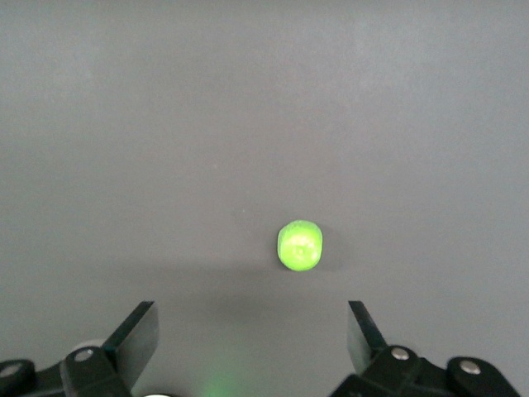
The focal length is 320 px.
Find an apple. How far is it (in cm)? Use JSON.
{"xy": [301, 245], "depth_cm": 45.9}
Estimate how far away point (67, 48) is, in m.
0.514
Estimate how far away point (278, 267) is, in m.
0.539
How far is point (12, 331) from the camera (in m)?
0.592
